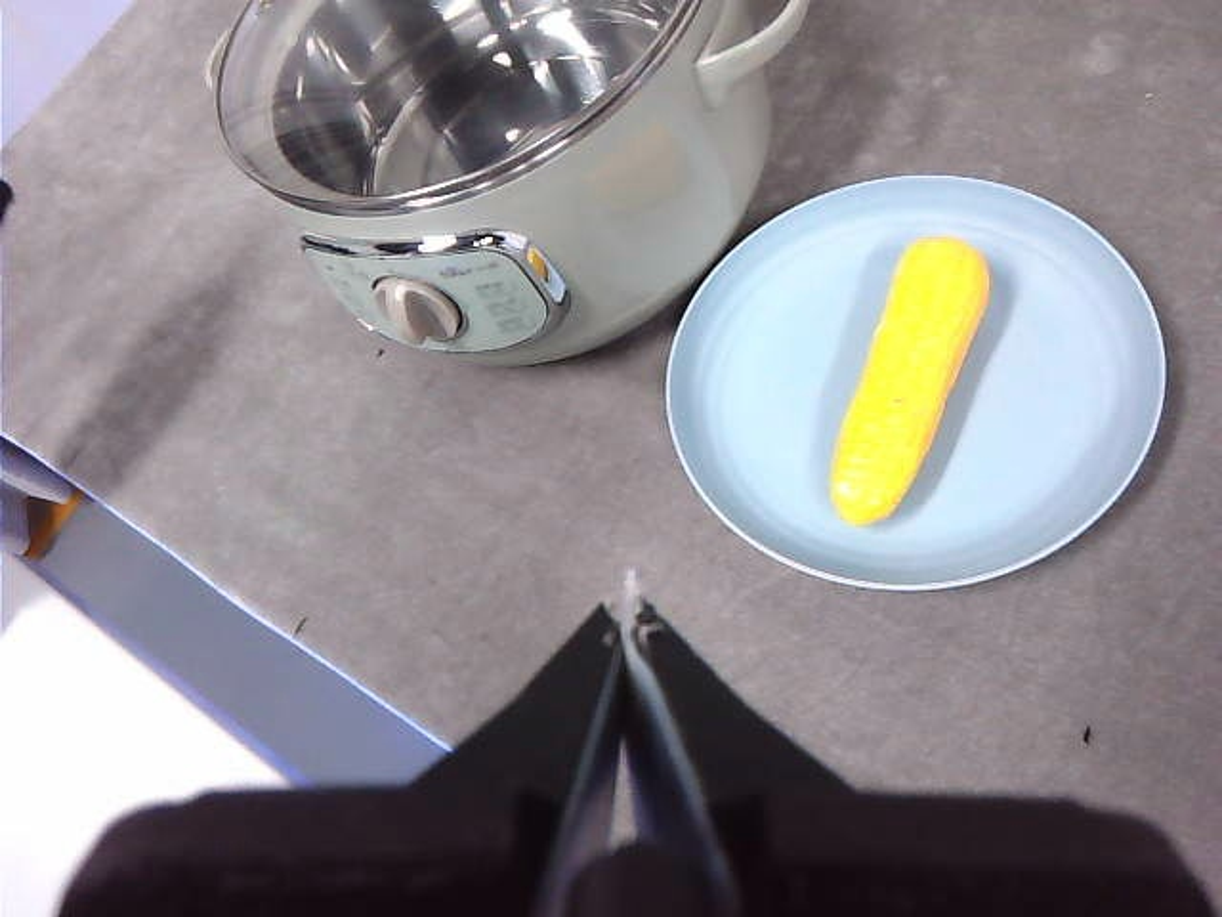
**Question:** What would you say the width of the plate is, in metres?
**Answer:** Probably around 0.198 metres.

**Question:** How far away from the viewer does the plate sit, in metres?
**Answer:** 0.362 metres from the camera.

